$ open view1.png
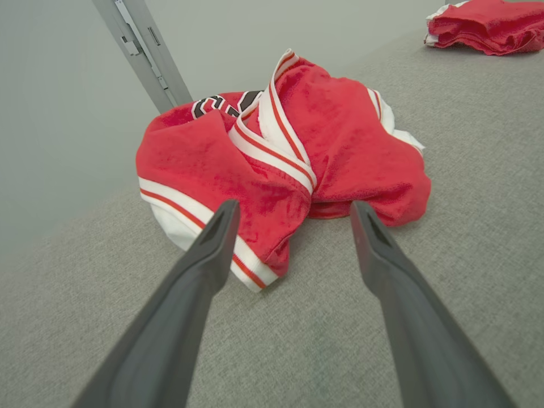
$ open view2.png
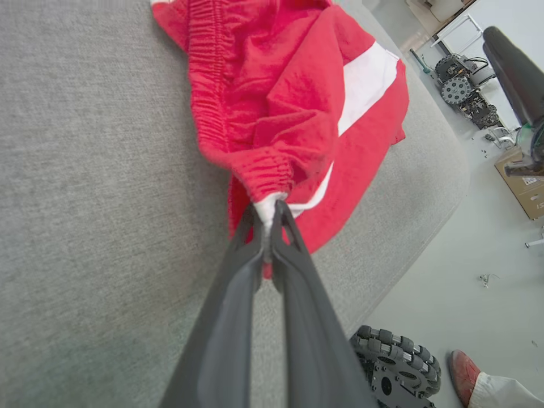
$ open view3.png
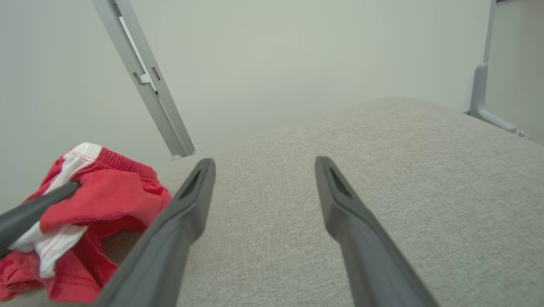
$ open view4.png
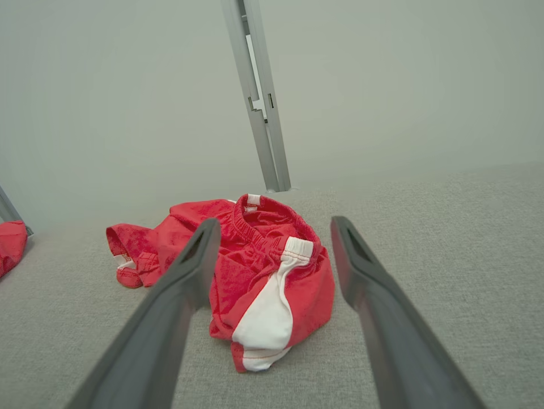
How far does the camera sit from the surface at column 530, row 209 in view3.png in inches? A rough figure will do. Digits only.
9
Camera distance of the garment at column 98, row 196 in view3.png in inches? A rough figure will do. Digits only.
7
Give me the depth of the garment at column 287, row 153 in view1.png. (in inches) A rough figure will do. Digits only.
8
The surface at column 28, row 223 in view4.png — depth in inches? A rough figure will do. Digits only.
41
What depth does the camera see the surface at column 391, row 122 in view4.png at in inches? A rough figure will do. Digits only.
27
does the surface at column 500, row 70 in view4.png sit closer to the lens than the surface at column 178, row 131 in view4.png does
yes
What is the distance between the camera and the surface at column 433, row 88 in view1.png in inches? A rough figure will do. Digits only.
12
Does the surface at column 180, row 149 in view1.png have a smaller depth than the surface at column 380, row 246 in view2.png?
yes
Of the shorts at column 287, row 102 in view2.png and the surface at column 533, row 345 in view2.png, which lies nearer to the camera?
shorts at column 287, row 102 in view2.png
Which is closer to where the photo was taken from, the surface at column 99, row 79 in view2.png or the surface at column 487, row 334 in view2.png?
surface at column 99, row 79 in view2.png
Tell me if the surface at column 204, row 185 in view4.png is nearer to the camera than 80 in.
yes
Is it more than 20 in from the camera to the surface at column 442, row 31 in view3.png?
yes
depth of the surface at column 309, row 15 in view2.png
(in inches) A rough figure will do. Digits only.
7
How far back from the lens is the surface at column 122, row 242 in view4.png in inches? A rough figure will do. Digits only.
13
